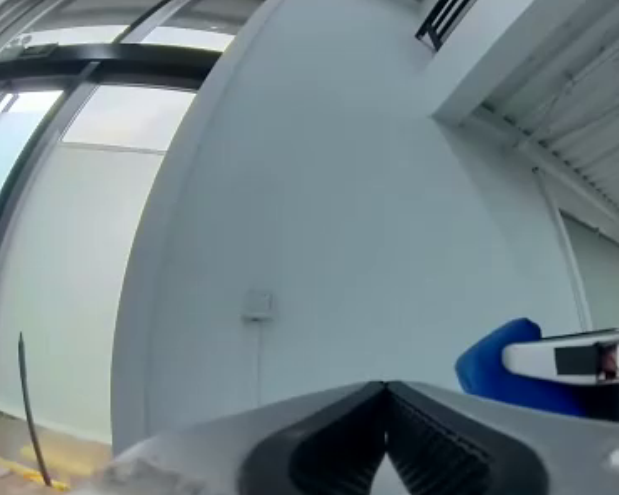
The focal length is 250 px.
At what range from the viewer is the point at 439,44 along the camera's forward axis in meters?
1.423

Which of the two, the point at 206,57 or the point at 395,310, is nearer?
the point at 395,310

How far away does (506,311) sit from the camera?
0.844 metres

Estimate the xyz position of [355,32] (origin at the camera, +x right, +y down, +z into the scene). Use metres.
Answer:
(0.224, -1.459, 1.406)

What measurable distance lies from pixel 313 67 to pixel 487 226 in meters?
1.173

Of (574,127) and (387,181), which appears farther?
(574,127)

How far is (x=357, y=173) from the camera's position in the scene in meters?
0.936

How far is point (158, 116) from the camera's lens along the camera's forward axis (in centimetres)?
123.8

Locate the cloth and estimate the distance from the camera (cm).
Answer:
[492,360], 16.3 cm

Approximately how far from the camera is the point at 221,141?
0.872 m

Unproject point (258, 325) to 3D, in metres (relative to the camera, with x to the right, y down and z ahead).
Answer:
(-0.142, 0.207, 0.682)

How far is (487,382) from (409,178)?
38.11 inches

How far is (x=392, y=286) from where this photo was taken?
79.2cm

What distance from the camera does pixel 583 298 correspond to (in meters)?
0.980

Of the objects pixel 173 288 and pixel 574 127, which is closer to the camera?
pixel 173 288

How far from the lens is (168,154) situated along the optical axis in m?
0.780

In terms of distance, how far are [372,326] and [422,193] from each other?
1.986 feet

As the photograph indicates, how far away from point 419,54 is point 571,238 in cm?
206.3
